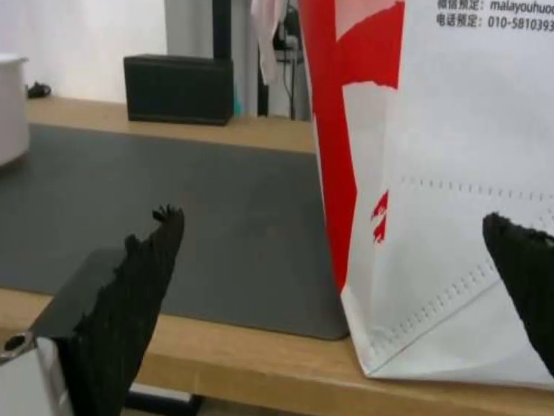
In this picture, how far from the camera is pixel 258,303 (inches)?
Pixel 258,303 lies at roughly 10.2 in from the camera.

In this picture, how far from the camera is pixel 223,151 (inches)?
Pixel 223,151 lies at roughly 22.6 in from the camera.

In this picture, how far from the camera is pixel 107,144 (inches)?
Pixel 107,144 lies at roughly 23.5 in from the camera.

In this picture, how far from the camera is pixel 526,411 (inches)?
Pixel 526,411 lies at roughly 7.0 in from the camera.

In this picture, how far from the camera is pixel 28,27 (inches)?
Pixel 28,27 lies at roughly 36.3 in from the camera.

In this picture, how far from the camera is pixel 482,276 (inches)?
Pixel 482,276 lies at roughly 7.1 in from the camera.

